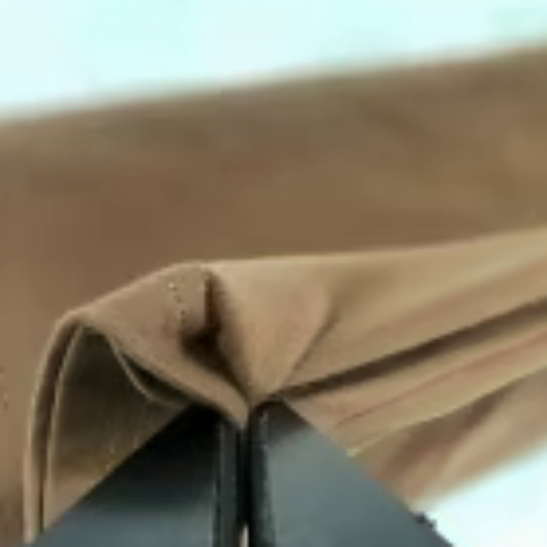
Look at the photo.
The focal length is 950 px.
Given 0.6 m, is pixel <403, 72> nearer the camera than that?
Yes
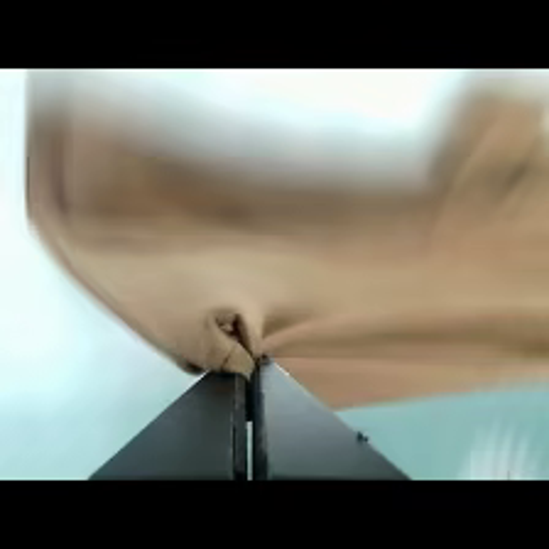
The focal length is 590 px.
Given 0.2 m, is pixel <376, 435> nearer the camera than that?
No
